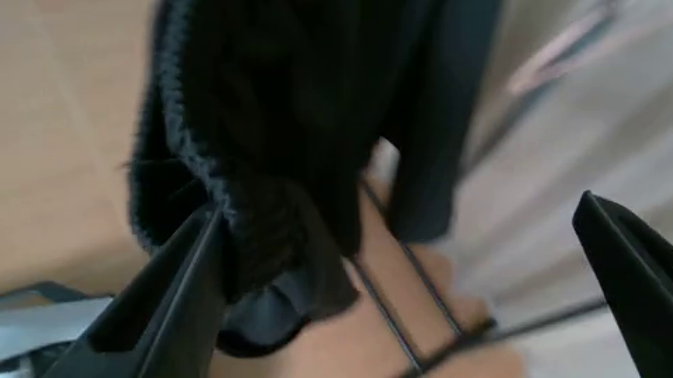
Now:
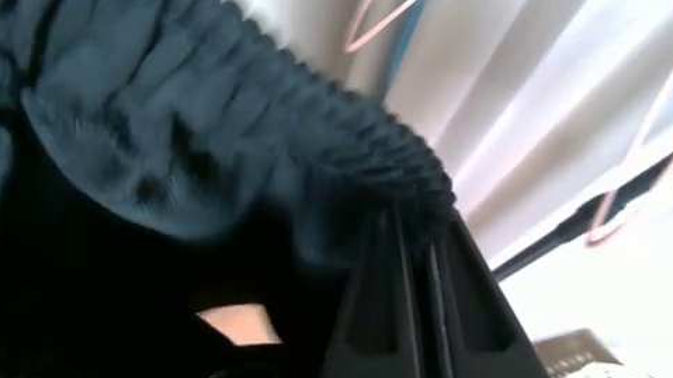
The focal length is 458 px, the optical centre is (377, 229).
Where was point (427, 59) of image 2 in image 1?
[561, 107]
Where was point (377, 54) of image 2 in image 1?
[517, 90]
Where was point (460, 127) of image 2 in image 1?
[570, 175]
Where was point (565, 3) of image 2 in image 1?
out of view
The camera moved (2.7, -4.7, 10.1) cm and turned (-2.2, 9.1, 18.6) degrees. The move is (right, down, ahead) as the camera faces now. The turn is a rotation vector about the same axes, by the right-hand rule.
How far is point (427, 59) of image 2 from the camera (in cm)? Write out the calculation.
Same point in image 1: (561, 107)
Lens distortion: small
Without the rotation = (561, 107) rotated by (2.2, -9.1, -18.6) degrees = (435, 54)
Parallax in x = 435 - 427 = 8 px, too small to triangulate
Depth ≈ 75.5 cm
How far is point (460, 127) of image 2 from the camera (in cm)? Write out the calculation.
Same point in image 1: (570, 175)
Lens distortion: small
Without the rotation = (570, 175) rotated by (2.2, -9.1, -18.6) degrees = (463, 115)
Parallax in y = 115 - 127 = -12 px
Pixels from centre = 115 - 229 = -114 px
Depth = (focal length × move down - pixels from centre × move ahead) / parallax = (458 × (-4.7) - (-114) × 10.1) / (-12) = (-2152.6 - (-1151.4)) / (-12) = -1001.2 / (-12) = 83.4 cm
